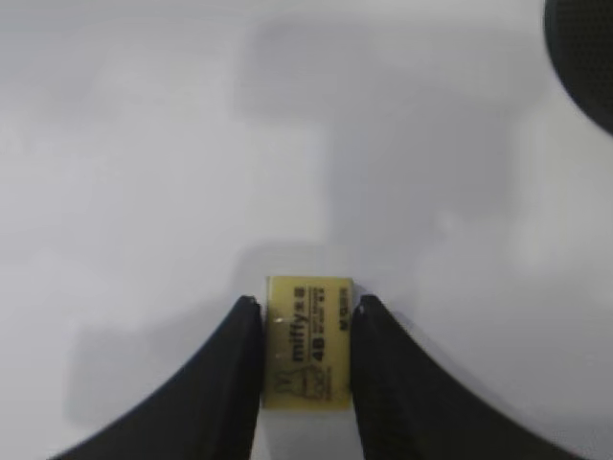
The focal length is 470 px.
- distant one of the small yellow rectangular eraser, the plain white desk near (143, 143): the plain white desk
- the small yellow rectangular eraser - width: 0.7 inches
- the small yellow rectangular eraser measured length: 1.2 inches
